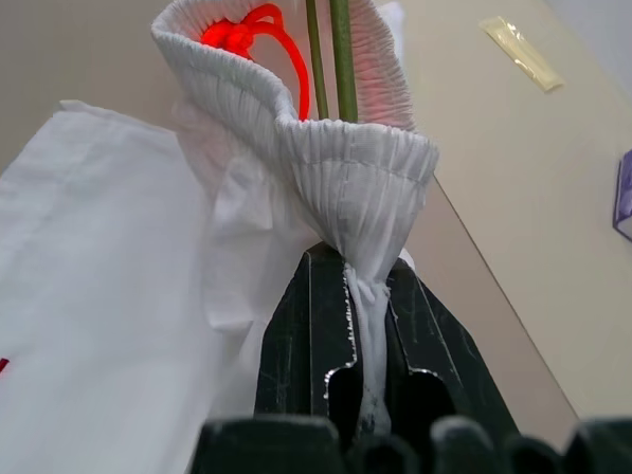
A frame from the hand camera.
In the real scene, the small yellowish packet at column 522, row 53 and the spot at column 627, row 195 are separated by 246 millimetres, point to point.
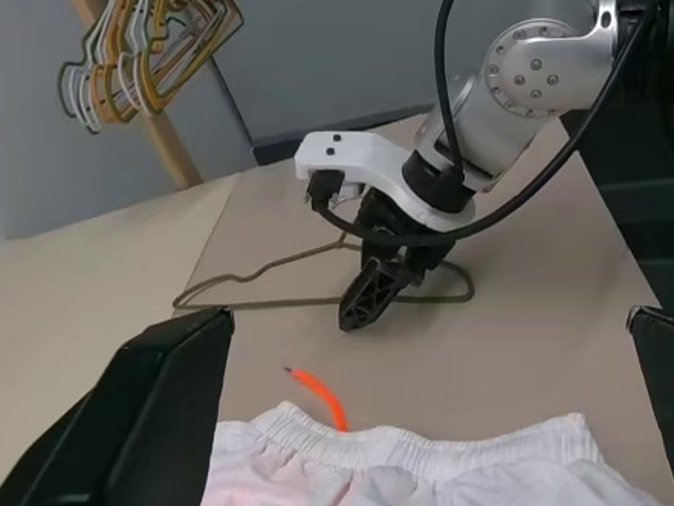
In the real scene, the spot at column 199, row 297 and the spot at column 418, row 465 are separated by 317 millimetres, point to point.
